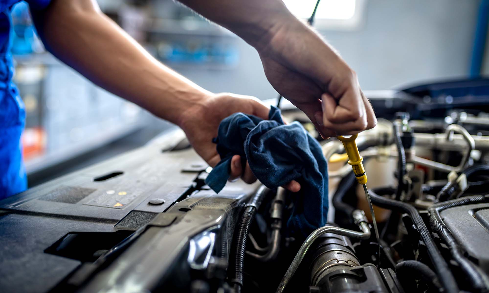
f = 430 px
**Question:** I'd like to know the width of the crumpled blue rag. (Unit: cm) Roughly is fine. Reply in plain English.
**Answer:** The span of the crumpled blue rag from edge to edge is 16 cm.

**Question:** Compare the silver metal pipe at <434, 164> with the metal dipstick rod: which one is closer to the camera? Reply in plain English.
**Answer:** Of the metal dipstick rod and the silver metal pipe at <434, 164>, the one nearer the lens is the metal dipstick rod.

